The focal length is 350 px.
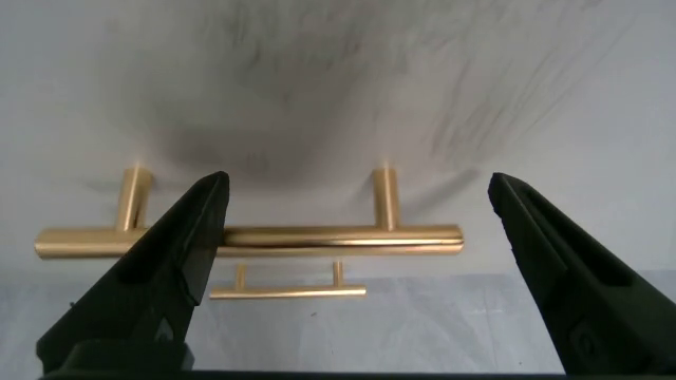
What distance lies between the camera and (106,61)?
9.4cm

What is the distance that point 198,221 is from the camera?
0.094m

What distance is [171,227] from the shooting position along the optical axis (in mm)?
90

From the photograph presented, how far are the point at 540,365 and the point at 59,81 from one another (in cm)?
65.0

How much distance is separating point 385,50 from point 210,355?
0.513 meters

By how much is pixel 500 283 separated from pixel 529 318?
0.068 metres

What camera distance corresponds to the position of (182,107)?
0.111 metres

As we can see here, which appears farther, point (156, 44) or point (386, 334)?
point (386, 334)

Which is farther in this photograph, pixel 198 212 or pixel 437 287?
pixel 437 287

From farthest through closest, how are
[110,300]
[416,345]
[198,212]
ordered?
1. [416,345]
2. [198,212]
3. [110,300]

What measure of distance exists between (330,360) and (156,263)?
475mm

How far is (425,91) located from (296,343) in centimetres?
47.3

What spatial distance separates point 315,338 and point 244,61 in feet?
1.574

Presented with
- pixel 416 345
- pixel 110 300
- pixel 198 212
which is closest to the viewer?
pixel 110 300

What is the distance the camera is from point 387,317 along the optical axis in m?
0.520

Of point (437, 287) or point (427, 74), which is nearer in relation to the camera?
point (427, 74)

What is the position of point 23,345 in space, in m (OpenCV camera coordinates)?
(-0.428, 0.215, 0.471)

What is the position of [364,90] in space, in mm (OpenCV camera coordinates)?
(9, -32, 110)

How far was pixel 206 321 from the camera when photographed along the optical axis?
498 mm

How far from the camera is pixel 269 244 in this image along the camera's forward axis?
12.5cm

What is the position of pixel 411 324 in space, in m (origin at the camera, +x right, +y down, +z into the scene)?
(0.115, 0.205, 0.520)

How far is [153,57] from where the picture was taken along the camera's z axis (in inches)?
3.67

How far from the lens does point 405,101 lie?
0.115 m
